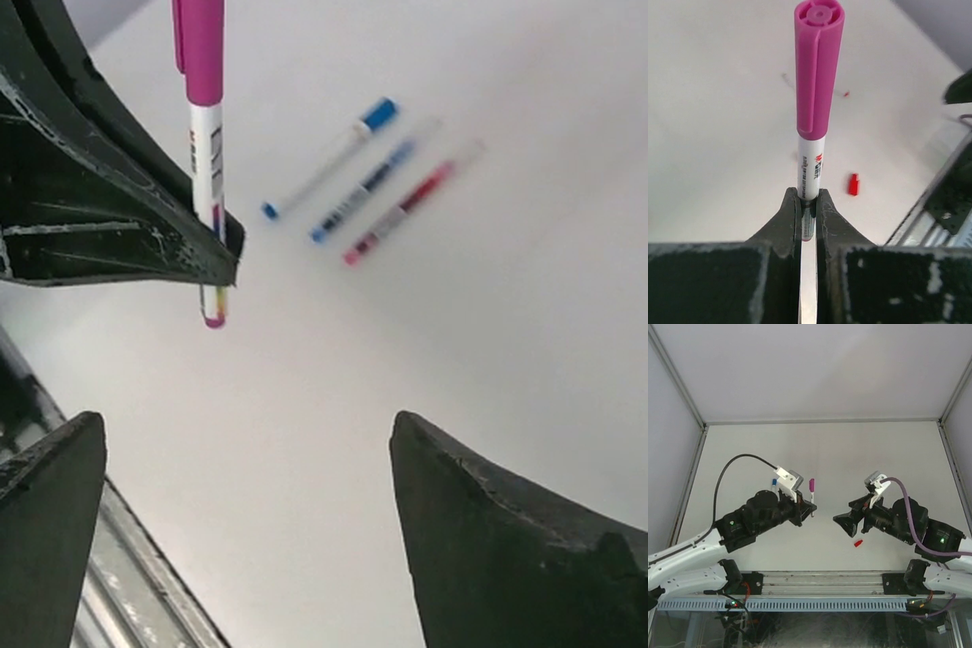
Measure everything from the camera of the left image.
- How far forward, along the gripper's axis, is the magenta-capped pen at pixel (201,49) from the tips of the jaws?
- Roughly 8.7 centimetres.
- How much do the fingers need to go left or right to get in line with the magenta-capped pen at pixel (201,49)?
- Something like 1.2 centimetres left.
